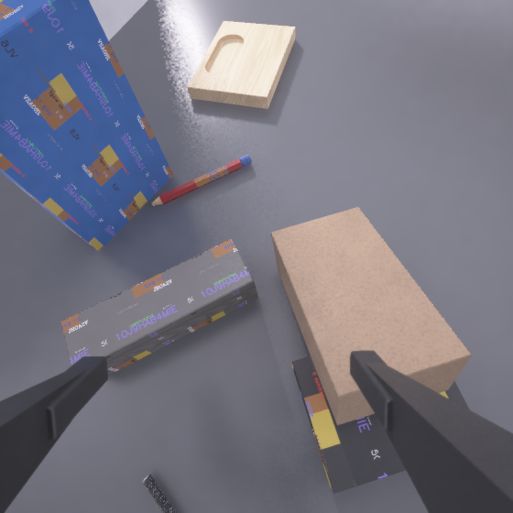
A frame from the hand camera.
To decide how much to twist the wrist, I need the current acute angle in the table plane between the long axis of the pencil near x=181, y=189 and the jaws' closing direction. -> 26°.
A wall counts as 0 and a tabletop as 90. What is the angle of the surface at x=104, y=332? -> 90°.
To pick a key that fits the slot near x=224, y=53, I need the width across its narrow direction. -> 3 cm.
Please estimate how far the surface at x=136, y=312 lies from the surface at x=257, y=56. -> 28 cm.
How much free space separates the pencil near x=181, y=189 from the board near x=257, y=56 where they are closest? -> 6 cm.
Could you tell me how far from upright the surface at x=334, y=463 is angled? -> 90°.
